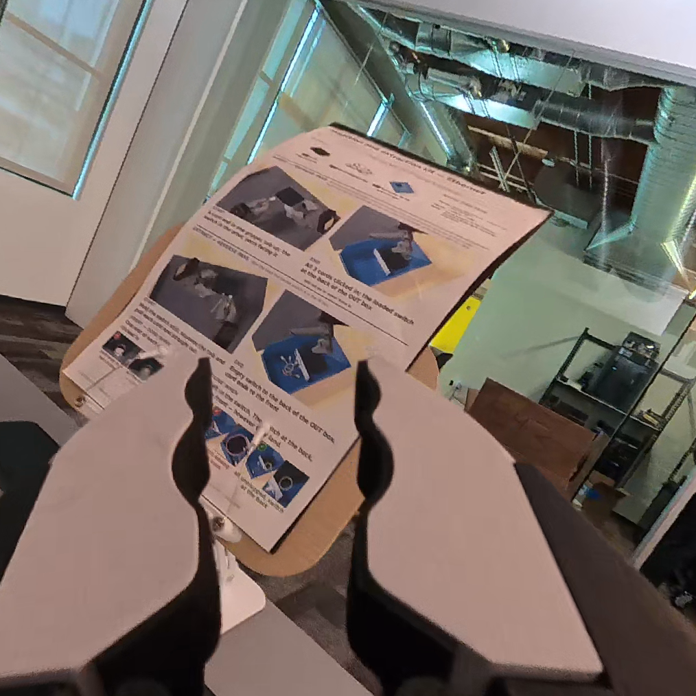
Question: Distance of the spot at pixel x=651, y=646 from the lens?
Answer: 2.6 in

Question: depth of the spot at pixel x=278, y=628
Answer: 22.0 in

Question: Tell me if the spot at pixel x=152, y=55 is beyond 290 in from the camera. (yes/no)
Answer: no

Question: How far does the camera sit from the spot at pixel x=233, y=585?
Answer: 22.7 in

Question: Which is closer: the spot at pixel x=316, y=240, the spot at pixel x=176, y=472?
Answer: the spot at pixel x=176, y=472

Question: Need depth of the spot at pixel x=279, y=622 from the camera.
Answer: 22.4 in

